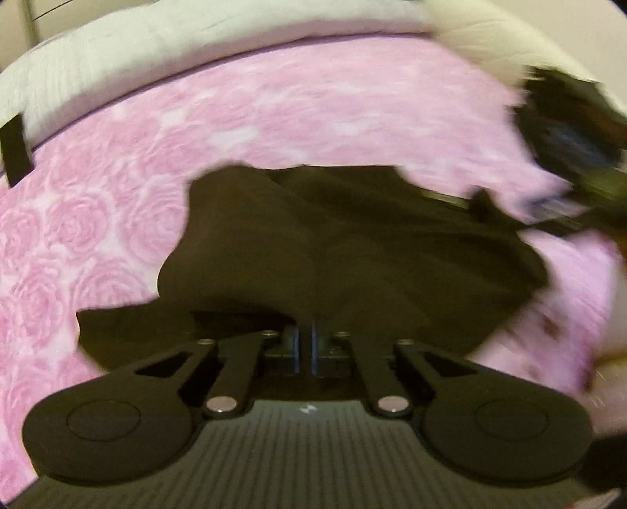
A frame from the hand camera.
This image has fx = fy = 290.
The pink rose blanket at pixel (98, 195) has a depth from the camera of 318 millimetres.
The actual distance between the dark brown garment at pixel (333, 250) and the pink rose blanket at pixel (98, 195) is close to 324 millimetres.
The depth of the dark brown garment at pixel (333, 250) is 272 millimetres.
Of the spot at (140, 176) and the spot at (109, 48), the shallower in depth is the spot at (140, 176).
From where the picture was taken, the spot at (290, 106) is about 430 millimetres away.
